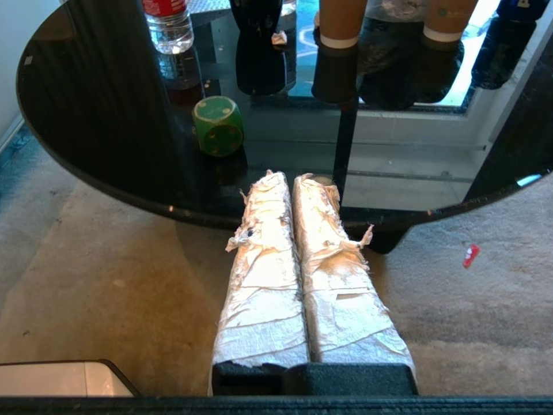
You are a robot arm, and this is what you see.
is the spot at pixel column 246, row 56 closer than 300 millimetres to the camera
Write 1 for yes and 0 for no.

0

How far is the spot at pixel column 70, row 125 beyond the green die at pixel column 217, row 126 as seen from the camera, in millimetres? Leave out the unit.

85

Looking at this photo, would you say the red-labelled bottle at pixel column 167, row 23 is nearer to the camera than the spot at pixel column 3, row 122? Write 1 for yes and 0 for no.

1

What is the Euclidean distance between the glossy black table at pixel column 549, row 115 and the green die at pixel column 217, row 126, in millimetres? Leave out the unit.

407

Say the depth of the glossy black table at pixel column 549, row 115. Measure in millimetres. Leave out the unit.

471

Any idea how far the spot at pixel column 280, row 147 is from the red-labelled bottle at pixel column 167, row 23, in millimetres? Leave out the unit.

282

